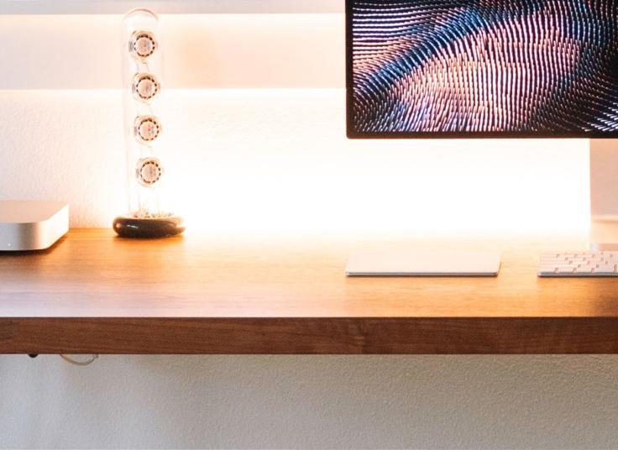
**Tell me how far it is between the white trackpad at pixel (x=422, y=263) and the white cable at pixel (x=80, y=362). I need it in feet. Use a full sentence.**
The white trackpad at pixel (x=422, y=263) and the white cable at pixel (x=80, y=362) sit about 1.8 ft from each other.

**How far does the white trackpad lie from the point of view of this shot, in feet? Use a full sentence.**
The camera is separated from the white trackpad by 5.1 ft.

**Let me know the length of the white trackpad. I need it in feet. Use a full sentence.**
The span of the white trackpad along its longest direction is 0.5 ft.

